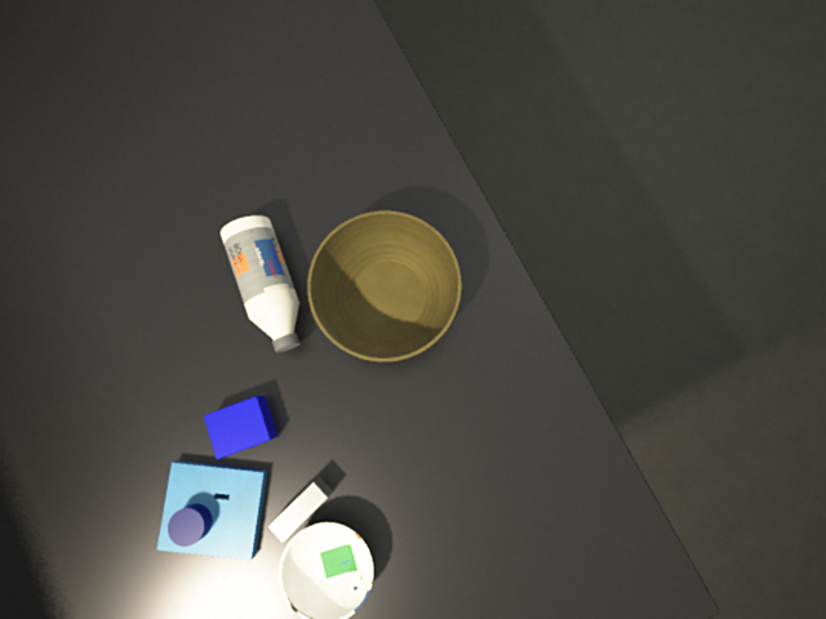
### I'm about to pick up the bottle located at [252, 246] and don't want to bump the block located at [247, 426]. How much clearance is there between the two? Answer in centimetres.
5.6

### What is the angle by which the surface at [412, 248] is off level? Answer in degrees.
53

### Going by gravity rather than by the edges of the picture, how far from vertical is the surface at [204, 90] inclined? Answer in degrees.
90

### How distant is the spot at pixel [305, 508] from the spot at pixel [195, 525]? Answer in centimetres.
12.4

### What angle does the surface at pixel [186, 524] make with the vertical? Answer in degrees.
90

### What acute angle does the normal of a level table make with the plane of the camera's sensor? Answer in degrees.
81

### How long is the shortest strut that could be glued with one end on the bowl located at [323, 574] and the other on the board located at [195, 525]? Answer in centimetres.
4.4

